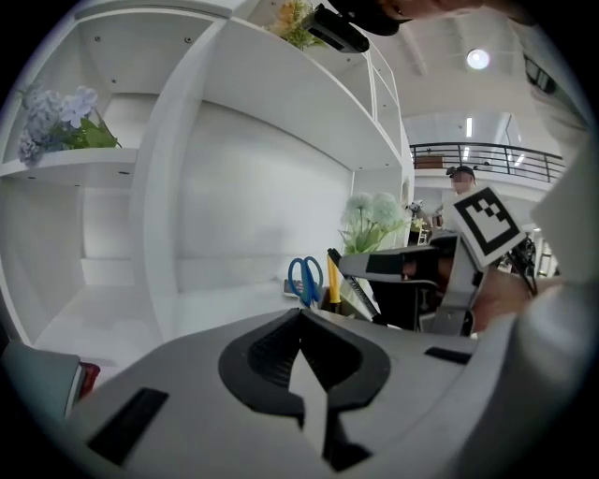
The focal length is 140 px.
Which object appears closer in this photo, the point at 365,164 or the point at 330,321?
the point at 330,321

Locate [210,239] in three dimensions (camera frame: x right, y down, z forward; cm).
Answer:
(-23.2, 0.2, 33.9)

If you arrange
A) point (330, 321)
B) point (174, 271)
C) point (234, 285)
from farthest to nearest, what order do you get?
1. point (234, 285)
2. point (174, 271)
3. point (330, 321)

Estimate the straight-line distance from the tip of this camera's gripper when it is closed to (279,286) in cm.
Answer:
32.6

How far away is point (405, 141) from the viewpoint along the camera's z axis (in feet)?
4.37

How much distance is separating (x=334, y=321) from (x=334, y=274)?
16.5 cm

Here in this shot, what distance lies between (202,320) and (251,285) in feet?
0.60

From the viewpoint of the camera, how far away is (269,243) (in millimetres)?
452

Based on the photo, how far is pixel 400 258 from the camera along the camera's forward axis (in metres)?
0.11

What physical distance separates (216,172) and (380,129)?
0.48 m

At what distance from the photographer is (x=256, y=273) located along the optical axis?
0.42m

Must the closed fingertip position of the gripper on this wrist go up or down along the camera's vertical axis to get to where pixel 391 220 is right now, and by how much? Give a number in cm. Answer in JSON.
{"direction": "up", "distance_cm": 8.4}

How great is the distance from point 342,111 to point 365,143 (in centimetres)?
16.9

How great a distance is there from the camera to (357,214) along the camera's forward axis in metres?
0.29

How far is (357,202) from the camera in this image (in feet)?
0.90

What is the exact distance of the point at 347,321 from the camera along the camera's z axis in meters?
0.08

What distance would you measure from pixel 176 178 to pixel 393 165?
73.4 centimetres

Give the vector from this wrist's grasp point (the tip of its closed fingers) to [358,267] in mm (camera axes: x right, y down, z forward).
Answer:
(57, -23, 33)

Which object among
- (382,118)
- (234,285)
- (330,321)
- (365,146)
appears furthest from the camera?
(382,118)

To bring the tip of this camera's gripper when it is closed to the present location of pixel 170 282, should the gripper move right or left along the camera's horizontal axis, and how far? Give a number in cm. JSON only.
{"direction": "left", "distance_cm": 24.7}

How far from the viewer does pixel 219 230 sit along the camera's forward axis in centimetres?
35.1

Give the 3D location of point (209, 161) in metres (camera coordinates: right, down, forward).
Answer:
(-0.227, -0.200, 0.300)

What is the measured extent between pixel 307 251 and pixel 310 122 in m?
0.45

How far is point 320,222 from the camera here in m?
0.58

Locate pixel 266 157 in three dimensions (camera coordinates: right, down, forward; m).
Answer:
(-0.097, -0.251, 0.392)

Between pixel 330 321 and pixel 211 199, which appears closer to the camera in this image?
pixel 330 321

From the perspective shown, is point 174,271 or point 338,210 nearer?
point 174,271
